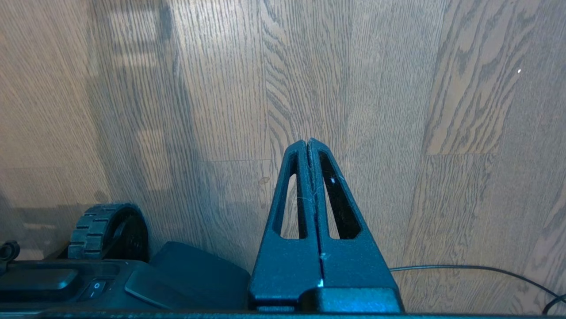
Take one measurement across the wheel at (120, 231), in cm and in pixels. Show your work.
Actual span ≈ 11.9 cm
Endpoints: (74, 230), (147, 232)
Span in pixels = √((147 − 74)² + (232 − 230)²) = 73 px
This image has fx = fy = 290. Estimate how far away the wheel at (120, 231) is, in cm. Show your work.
Depth = focal length × actual span ÷ span in pixels = 290 × 11.9 ÷ 73 = 47.3 cm
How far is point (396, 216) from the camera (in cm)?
51.9
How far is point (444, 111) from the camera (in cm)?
43.9
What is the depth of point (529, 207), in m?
0.51
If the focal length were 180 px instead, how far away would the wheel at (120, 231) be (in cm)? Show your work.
Depth = focal length × actual span ÷ span in pixels = 180 × 11.9 ÷ 73 = 29.3 cm
